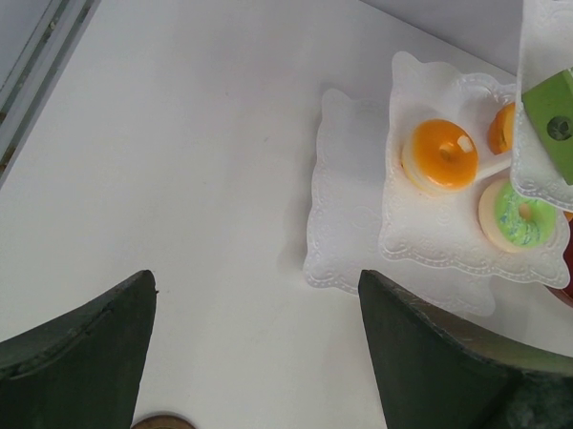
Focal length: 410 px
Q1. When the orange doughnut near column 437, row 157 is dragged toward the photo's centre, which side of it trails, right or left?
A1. Right

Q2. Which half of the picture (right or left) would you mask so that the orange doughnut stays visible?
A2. Left

